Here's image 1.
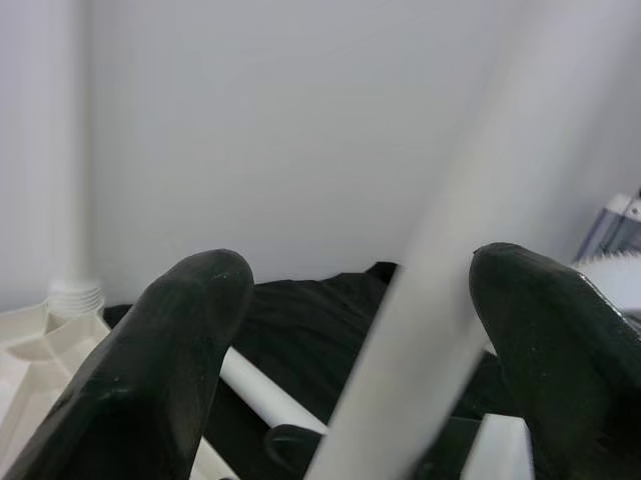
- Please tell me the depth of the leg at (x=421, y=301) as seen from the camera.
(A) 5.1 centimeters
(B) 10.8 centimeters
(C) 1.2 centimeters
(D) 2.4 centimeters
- (B) 10.8 centimeters
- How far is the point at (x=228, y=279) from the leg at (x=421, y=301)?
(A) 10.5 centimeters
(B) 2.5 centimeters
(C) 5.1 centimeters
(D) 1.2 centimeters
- (C) 5.1 centimeters
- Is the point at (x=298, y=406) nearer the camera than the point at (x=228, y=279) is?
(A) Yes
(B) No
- (B) No
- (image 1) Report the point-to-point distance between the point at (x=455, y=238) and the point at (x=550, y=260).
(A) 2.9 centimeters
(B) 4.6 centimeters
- (A) 2.9 centimeters
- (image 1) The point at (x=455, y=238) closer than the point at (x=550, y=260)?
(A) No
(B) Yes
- (A) No
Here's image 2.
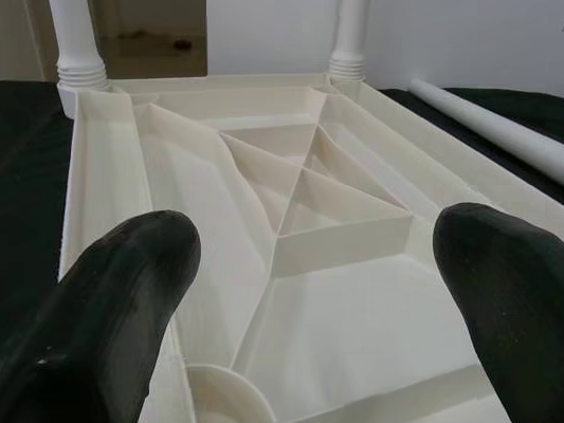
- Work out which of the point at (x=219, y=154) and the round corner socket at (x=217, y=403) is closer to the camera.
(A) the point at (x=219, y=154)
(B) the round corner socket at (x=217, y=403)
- (B) the round corner socket at (x=217, y=403)
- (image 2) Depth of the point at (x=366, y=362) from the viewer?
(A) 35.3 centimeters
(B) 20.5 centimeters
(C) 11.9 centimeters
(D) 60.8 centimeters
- (B) 20.5 centimeters
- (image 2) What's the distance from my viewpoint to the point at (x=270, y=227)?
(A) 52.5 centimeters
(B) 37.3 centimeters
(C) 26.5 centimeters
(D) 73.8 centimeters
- (C) 26.5 centimeters
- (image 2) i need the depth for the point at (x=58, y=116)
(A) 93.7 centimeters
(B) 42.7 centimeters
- (B) 42.7 centimeters
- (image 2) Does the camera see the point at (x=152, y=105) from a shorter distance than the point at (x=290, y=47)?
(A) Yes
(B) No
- (A) Yes
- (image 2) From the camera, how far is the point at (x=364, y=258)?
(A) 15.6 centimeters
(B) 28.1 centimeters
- (B) 28.1 centimeters
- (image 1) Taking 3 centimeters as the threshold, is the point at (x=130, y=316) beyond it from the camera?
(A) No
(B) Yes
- (B) Yes
